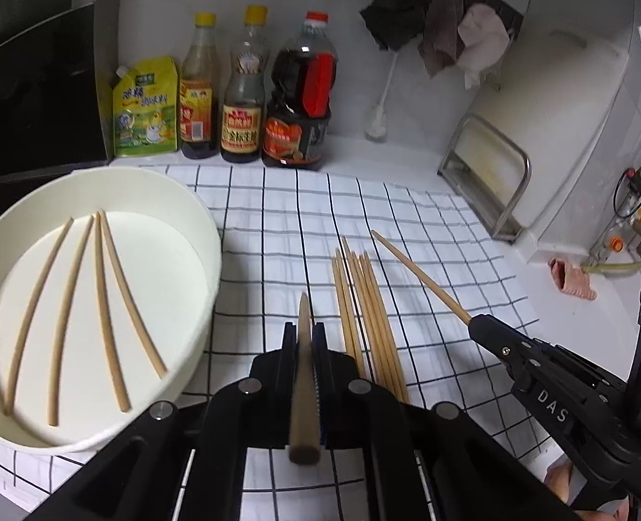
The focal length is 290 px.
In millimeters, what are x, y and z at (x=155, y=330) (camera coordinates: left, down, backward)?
(131, 56, -195)

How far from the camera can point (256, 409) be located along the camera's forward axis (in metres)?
0.072

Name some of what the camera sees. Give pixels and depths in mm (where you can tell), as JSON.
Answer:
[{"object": "checked cloth", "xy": [286, 227], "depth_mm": 344}, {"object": "green pouch", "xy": [147, 108], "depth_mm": 365}, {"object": "metal rack", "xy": [486, 180], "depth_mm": 445}, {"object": "pink rag", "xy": [572, 280]}, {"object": "white round bowl", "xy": [212, 231], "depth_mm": 204}]

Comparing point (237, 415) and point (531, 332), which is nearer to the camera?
point (237, 415)

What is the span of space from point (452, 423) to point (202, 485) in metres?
0.061

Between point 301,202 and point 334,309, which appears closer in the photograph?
point 334,309

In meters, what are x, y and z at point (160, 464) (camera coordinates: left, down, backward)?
(0.036, 0.047, -0.045)

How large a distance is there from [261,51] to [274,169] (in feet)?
0.585

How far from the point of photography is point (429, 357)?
261mm

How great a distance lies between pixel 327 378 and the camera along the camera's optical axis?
8.6cm

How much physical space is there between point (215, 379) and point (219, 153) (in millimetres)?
373

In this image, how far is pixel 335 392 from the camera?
0.263 ft

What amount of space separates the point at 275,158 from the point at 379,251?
0.212 m

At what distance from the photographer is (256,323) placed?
248 millimetres

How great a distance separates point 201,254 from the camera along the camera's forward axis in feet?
0.808

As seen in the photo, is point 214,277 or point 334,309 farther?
point 334,309

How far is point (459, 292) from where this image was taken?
332 mm

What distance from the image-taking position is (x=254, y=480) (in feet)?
0.506
